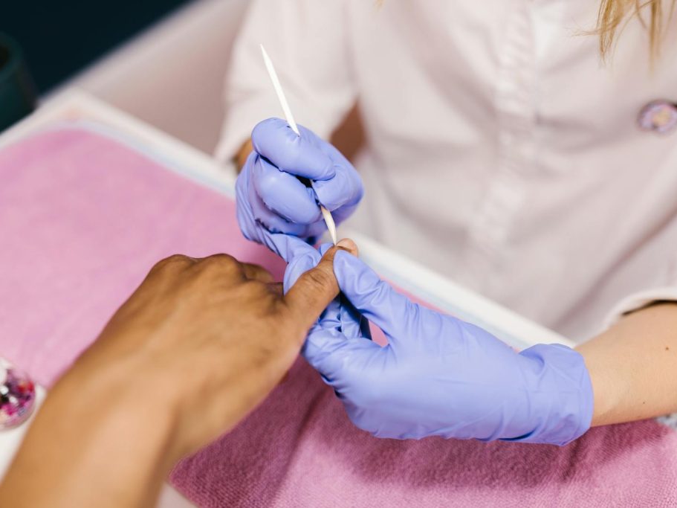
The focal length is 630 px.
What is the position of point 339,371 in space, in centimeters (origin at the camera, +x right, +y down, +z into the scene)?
(0, 10, 54)

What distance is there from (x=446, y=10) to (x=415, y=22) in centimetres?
6

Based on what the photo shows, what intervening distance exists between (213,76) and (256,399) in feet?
3.61

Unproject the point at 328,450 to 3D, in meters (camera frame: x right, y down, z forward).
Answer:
(-0.01, 0.19, 0.62)

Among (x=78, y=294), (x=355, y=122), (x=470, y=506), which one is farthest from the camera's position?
(x=355, y=122)

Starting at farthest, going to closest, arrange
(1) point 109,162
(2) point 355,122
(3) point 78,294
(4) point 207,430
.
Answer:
1. (2) point 355,122
2. (1) point 109,162
3. (3) point 78,294
4. (4) point 207,430

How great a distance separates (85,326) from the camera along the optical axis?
706mm

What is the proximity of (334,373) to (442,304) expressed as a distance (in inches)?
8.5

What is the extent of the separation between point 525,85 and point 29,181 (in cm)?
66

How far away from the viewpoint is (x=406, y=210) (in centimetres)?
104

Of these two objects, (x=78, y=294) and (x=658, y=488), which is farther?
(x=78, y=294)

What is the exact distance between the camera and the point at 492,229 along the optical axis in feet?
3.04

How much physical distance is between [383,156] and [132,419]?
657 millimetres

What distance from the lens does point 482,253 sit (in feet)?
3.16

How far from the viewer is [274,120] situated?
1.99 ft

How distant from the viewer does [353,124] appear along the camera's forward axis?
1.28m

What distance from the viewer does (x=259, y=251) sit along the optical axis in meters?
0.78

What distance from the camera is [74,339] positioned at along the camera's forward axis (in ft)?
2.28

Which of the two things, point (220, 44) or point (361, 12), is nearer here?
point (361, 12)

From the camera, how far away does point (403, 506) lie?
0.58 metres

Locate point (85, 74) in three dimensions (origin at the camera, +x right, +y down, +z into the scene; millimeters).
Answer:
(-588, -417, 1479)

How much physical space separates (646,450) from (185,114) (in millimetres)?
1168

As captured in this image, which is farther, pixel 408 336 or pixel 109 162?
pixel 109 162
